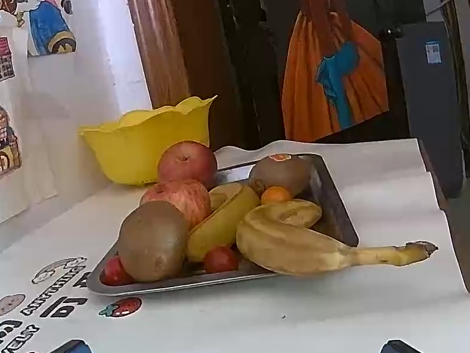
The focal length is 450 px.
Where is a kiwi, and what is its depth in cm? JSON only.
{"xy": [153, 233], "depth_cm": 30.7}
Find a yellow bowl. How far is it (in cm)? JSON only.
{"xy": [130, 145], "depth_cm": 58.7}
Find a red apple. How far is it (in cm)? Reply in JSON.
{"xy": [186, 158], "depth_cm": 52.0}
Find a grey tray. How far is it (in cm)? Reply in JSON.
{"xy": [334, 223], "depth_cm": 33.9}
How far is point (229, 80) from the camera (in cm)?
93.4
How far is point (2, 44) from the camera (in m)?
0.509
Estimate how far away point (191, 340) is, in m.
0.255
